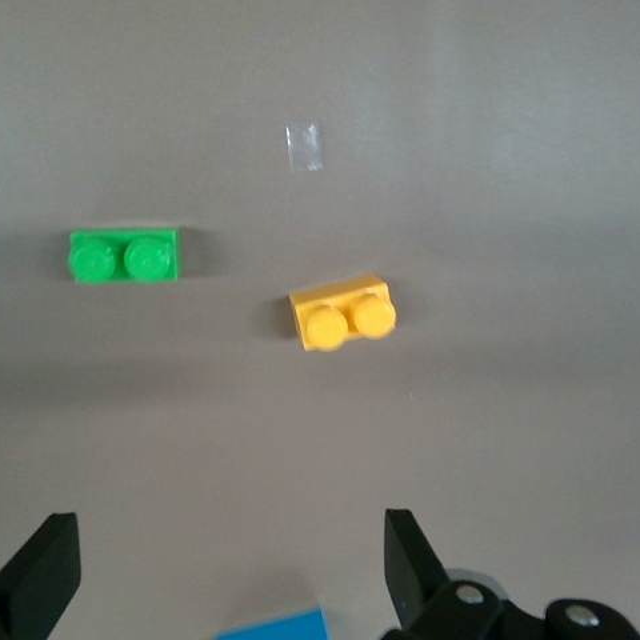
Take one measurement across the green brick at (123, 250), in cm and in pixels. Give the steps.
Actual size ≈ 3.0 cm
Edge pixels: (123, 229), (124, 280)
Apparent size = √((124 − 123)² + (280 − 229)²) = 51 px
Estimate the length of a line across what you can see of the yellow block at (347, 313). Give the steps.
Actual size ≈ 6.4 cm
Edge pixels: (296, 326), (391, 302)
Apparent size = √((391 − 296)² + (326 − 302)²) = 98 px
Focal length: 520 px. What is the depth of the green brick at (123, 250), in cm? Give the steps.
Distance from the camera = focal length × actual size ÷ apparent size = 520 × 3.0 ÷ 51 = 30.6 cm
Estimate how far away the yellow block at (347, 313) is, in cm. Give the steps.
Distance from the camera = focal length × actual size ÷ apparent size = 520 × 6.4 ÷ 98 = 34.0 cm
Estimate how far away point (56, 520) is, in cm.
14.3
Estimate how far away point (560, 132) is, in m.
0.355
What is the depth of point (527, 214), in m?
0.368
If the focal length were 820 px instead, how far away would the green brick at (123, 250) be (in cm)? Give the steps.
Distance from the camera = focal length × actual size ÷ apparent size = 820 × 3.0 ÷ 51 = 48.2 cm
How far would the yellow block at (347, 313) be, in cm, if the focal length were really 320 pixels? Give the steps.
Distance from the camera = focal length × actual size ÷ apparent size = 320 × 6.4 ÷ 98 = 20.9 cm
